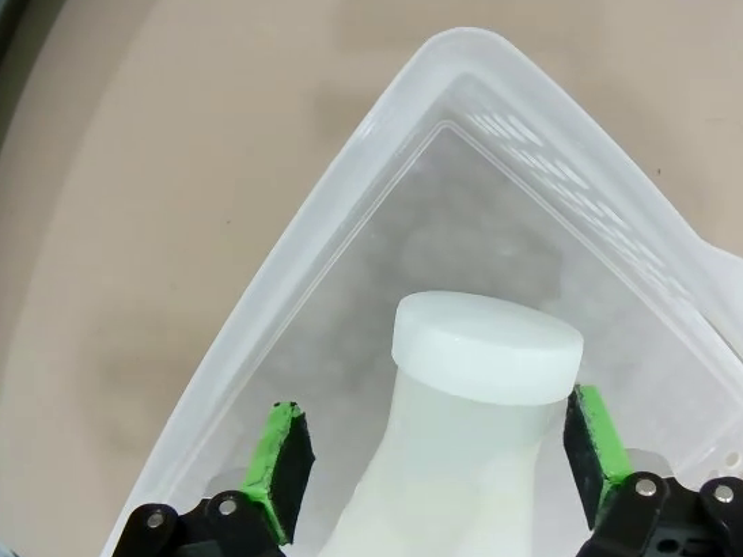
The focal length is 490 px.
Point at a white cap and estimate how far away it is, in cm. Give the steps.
Location: (472, 347)
Endpoints: (394, 331), (578, 368)
Span in the image = sqrt((578 - 394)**2 + (368 - 331)**2) = 188 px
Actual span ~ 4.7 cm
Depth = focal length * actual span / span in the image = 490 * 4.7 / 188 = 12.2 cm
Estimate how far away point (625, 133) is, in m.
0.14
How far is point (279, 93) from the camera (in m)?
0.13
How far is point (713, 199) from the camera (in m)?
0.15
